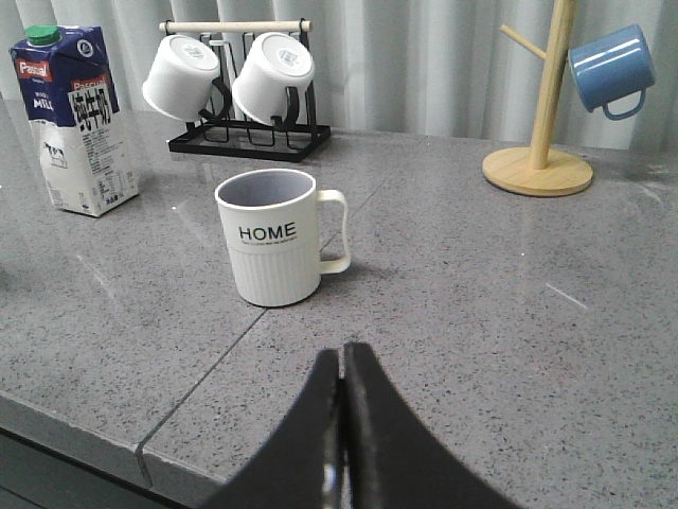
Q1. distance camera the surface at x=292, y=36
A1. The surface at x=292, y=36 appears at a camera distance of 708 millimetres.

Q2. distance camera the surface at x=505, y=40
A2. The surface at x=505, y=40 appears at a camera distance of 737 millimetres.

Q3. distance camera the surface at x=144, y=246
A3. The surface at x=144, y=246 appears at a camera distance of 553 millimetres.

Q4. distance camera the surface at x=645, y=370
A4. The surface at x=645, y=370 appears at a camera distance of 364 millimetres.

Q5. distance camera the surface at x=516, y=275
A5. The surface at x=516, y=275 appears at a camera distance of 470 millimetres.

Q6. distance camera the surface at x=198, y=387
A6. The surface at x=198, y=387 appears at a camera distance of 372 millimetres.

